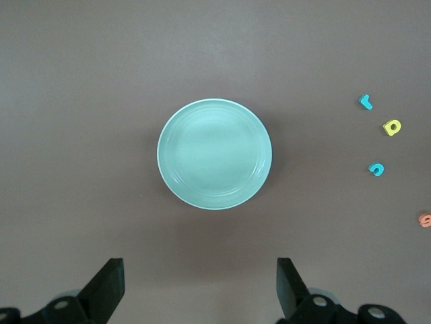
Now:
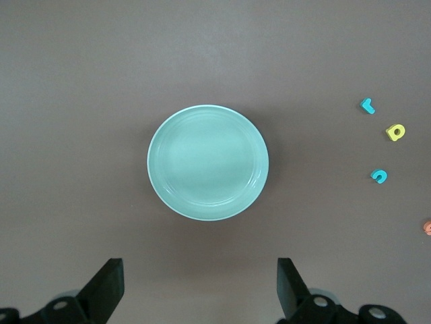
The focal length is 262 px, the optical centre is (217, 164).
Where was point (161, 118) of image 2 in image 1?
[170, 111]
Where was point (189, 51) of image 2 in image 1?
[198, 48]
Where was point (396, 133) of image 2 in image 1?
[392, 128]
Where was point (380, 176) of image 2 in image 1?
[377, 169]
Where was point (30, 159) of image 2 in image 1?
[46, 149]
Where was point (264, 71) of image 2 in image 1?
[268, 68]
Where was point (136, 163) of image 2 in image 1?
[146, 153]
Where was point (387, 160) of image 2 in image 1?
[384, 154]
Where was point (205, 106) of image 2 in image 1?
[213, 100]
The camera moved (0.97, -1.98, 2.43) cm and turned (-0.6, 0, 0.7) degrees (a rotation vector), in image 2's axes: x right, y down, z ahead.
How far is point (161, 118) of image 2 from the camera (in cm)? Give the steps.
In image 1: (170, 111)
Lens distortion: small
Corrected for the turn = (170, 111) rotated by (0.6, 0, -0.7) degrees = (169, 109)
Disparity in y = 109 - 118 = -9 px, too small to triangulate
Estimated depth ≈ 42.4 cm
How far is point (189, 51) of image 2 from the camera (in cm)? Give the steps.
In image 1: (198, 48)
Lens distortion: small
Corrected for the turn = (198, 48) rotated by (0.6, 0, -0.7) degrees = (196, 45)
Disparity in x = 196 - 189 = 7 px, too small to triangulate
Estimated depth ≈ 39.4 cm
